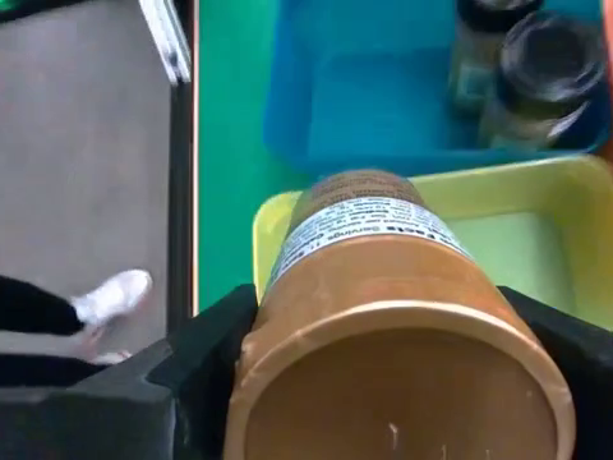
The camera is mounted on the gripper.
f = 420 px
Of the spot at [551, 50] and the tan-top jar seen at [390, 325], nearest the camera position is the tan-top jar seen at [390, 325].
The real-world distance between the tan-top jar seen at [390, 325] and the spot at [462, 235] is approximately 22 centimetres.
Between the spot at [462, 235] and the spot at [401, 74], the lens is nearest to the spot at [462, 235].
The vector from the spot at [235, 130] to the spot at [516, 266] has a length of 23 centimetres.
